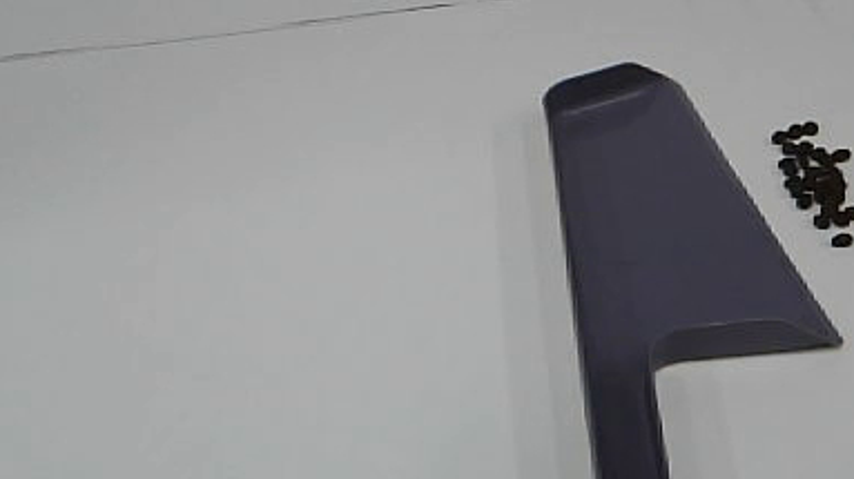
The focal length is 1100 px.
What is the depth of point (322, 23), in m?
0.633
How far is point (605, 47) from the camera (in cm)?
60.2
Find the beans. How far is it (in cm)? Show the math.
Location: (819, 181)
Endpoints: (788, 194), (846, 178)
Size in the image = √((846 - 788)² + (194 - 178)²) = 60 px
Physical size ≈ 2.9 cm
Depth = focal length × physical size / size in the image = 1100 × 2.9 / 60 = 53.2 cm
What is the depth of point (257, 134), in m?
0.569
